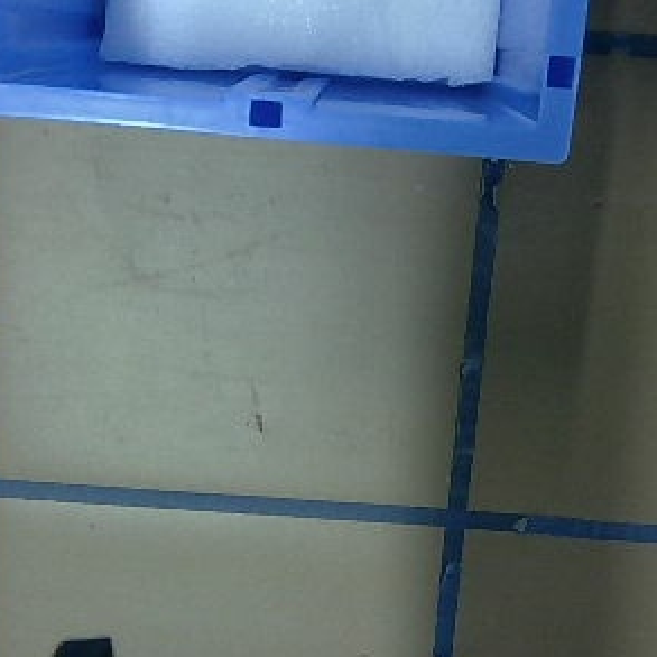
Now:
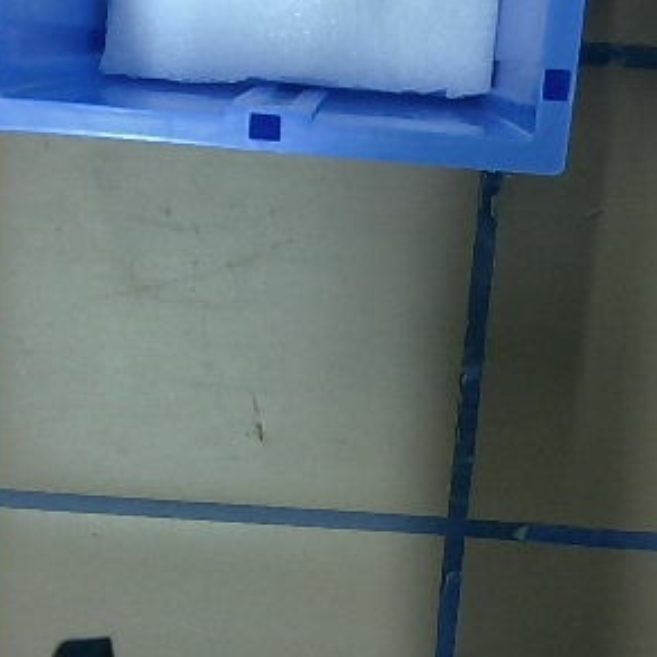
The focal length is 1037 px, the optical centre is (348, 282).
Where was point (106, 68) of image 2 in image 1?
[105, 54]
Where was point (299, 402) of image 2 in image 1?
[298, 393]
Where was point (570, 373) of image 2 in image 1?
[571, 364]
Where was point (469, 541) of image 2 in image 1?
[469, 533]
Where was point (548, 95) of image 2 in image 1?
[552, 82]
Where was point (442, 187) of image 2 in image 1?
[444, 176]
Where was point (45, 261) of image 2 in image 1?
[44, 249]
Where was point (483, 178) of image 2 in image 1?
[485, 167]
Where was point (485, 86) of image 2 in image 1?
[488, 74]
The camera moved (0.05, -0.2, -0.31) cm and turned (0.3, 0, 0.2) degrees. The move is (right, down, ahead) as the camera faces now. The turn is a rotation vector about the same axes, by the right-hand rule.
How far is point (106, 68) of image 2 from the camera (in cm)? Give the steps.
Same point in image 1: (105, 54)
Lens distortion: small
With the camera's turn undone = (105, 54) rotated by (-0.3, 0, -0.2) degrees = (104, 61)
Disparity in y = 61 - 68 = -7 px, too small to triangulate
Depth by eye ≈ 44.0 cm
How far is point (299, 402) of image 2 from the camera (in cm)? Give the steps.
Same point in image 1: (298, 393)
Lens distortion: small
With the camera's turn undone = (298, 393) rotated by (-0.3, 0, -0.2) degrees = (298, 399)
Disparity in y = 399 - 402 = -3 px, too small to triangulate
Depth by eye ≈ 50.3 cm
